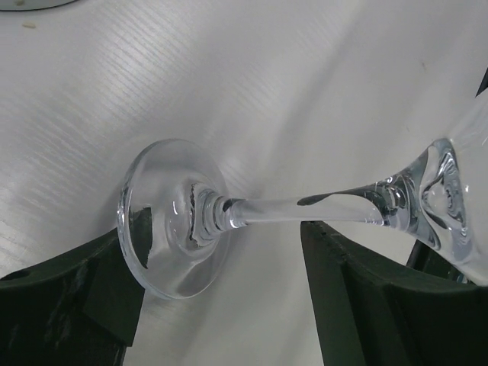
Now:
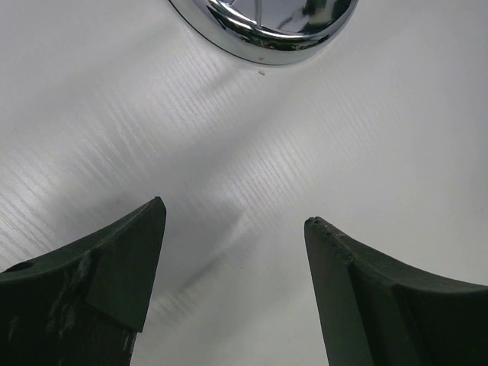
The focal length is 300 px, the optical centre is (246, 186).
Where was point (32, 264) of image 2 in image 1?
on the gripper
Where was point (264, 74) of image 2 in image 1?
[34, 27]
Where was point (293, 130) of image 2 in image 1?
[112, 98]
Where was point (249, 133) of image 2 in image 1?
[38, 120]
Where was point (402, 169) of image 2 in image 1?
[294, 107]
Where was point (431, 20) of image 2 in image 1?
out of view
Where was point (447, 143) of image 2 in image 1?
[348, 59]
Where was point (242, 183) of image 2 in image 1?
[50, 191]
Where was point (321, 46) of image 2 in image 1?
out of view
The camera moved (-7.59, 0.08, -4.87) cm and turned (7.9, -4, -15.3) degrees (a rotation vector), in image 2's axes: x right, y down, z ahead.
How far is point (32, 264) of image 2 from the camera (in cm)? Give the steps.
Match in image 1: it moves with the camera, so can't triangulate
Depth ≈ 8.0 cm
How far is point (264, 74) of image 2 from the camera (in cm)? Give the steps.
Match in image 1: (34, 27)
Lens distortion: small
Corrected for the turn = (34, 27) rotated by (-7.9, 4, 15.3) degrees = (115, 40)
Shift in x = 115 - 264 = -149 px
Pixels from centre = 115 - 246 = -131 px
Depth = (focal length * move right - pixels from centre * move ahead) / shift = (300 * (-7.59) - (-131) * (-4.87)) / (-149) = (-2277 - 637.97) / (-149) = -2914.97 / (-149) = 19.6 cm
